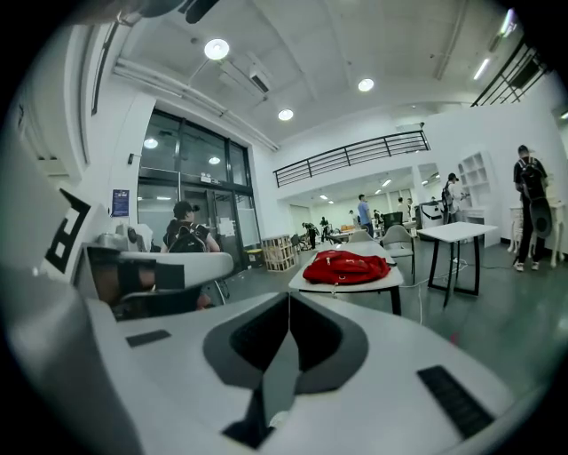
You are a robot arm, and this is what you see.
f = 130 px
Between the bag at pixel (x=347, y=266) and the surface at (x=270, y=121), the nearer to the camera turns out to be the bag at pixel (x=347, y=266).
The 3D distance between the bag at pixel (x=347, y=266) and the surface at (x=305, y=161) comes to 4.94 m.
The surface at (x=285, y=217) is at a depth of 5.65 m.
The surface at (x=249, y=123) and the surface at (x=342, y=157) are 3.40 m apart.
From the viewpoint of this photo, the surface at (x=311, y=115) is 4.00 m away.
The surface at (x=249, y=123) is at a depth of 3.86 m.
